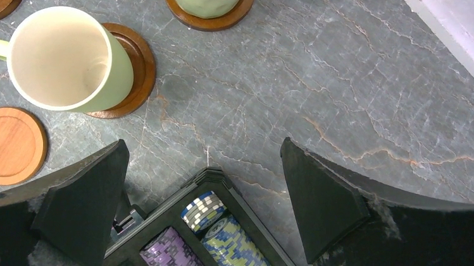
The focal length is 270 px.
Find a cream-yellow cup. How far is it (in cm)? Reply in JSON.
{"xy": [69, 64], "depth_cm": 28.0}
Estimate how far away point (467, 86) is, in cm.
32.0
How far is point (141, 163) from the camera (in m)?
0.316
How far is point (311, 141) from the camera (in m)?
0.317
